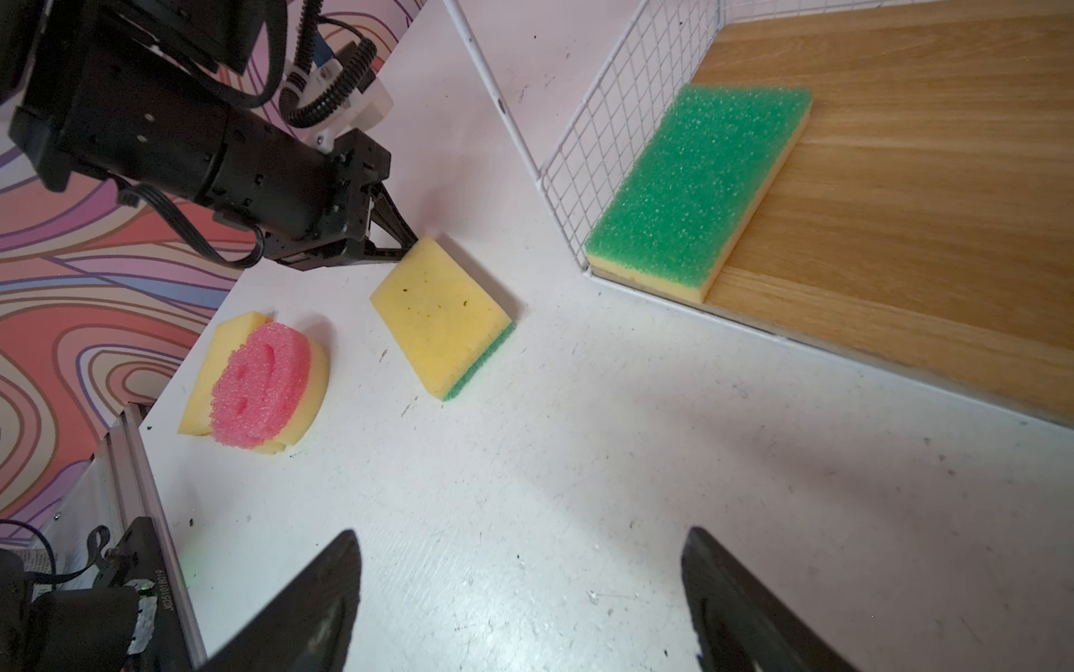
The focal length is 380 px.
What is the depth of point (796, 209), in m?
0.19
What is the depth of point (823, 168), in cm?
19.2
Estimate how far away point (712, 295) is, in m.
0.20
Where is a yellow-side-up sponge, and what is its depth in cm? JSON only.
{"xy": [442, 308], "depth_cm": 26.9}
